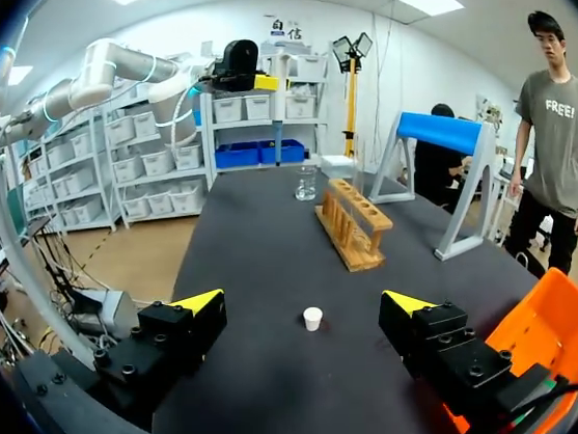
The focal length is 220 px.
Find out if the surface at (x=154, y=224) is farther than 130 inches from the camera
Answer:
No.
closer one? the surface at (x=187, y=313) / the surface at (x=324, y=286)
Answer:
surface at (x=187, y=313)
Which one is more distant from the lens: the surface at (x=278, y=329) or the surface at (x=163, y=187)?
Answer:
surface at (x=163, y=187)
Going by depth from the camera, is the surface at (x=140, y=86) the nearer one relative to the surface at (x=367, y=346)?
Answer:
No.
